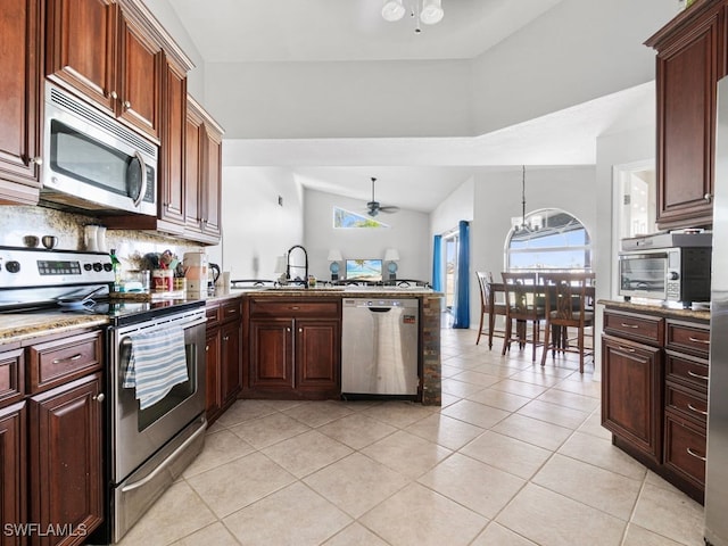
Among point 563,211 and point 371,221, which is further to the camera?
point 371,221

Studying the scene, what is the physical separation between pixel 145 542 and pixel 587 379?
367 centimetres

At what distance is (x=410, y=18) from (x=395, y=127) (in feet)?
2.64

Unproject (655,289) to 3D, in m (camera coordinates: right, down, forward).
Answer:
(1.61, 0.09, 1.94)

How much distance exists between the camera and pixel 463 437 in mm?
2191

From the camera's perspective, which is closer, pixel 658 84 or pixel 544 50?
pixel 658 84

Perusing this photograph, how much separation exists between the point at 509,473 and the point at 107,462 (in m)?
1.80

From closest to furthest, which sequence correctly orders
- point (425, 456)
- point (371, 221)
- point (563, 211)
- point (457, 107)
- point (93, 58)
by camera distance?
point (93, 58) < point (425, 456) < point (457, 107) < point (563, 211) < point (371, 221)

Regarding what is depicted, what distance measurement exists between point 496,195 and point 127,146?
558 centimetres

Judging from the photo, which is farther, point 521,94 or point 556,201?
point 556,201

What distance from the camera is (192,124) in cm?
251

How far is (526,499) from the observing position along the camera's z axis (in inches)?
62.5

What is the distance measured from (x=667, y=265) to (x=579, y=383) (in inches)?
73.3

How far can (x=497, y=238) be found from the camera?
6.10 m

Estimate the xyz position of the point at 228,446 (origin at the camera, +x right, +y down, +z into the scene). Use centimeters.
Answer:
(-80, 102, 205)

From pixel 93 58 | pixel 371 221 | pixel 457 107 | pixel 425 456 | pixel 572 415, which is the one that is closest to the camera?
pixel 93 58

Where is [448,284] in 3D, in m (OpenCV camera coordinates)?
(2.06, 0.29, 8.50)

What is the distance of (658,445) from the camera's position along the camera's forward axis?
1722 millimetres

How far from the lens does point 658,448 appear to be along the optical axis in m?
1.72

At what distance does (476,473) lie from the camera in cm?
179

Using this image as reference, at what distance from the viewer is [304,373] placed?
2.76 metres

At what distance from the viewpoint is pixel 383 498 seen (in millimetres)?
1586

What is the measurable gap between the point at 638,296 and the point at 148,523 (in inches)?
107
